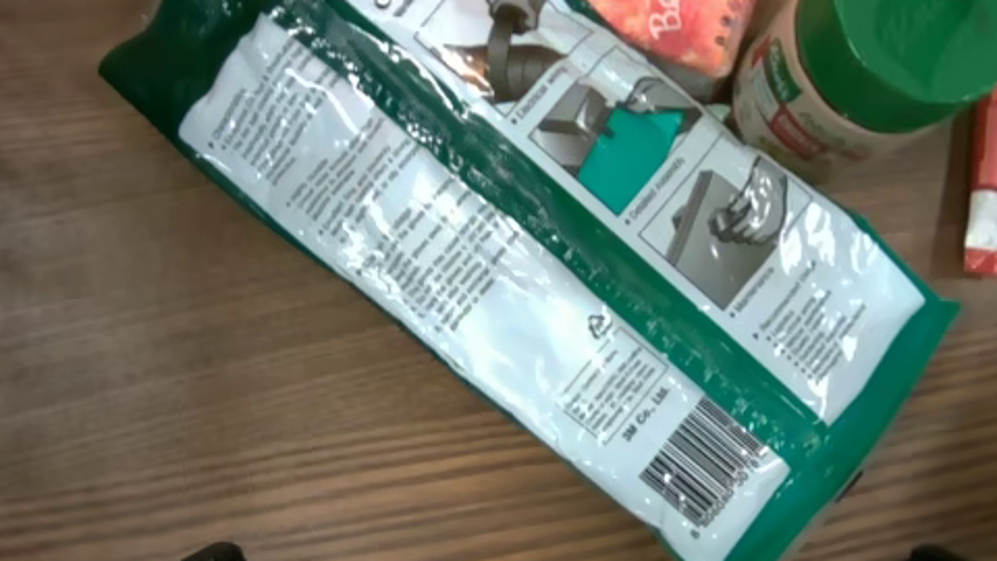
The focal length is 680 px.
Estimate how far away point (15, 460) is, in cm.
23.1
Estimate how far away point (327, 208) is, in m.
0.221
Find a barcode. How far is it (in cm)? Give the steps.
Pixel: (709, 460)
Edges: (670, 503), (737, 424)
Span in pixels = √((737 - 670)² + (503 - 424)²) = 104 px
Actual span ≈ 3.6 cm
Depth = focal length × actual span / span in pixels = 680 × 3.6 / 104 = 23.5 cm
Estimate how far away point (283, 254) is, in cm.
24.8
